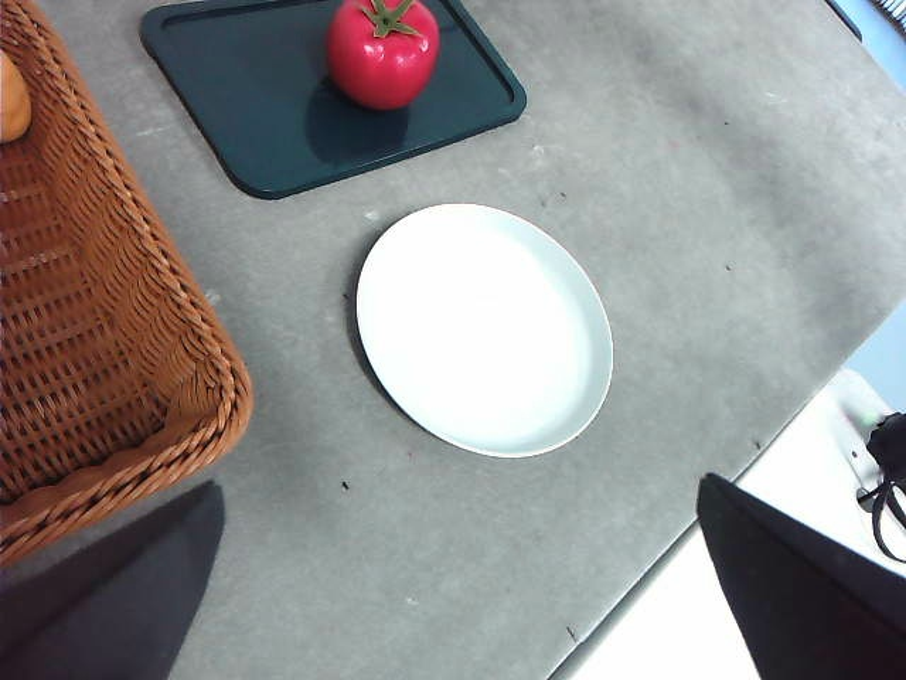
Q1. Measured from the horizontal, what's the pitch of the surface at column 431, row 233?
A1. 22°

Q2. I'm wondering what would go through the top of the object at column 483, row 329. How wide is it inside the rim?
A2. 17.6 cm

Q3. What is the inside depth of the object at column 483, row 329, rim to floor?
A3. 1.3 cm

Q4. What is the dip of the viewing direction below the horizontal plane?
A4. 57°

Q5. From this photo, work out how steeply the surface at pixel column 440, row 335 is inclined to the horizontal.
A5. 1°

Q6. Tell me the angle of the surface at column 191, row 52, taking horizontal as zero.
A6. 3°

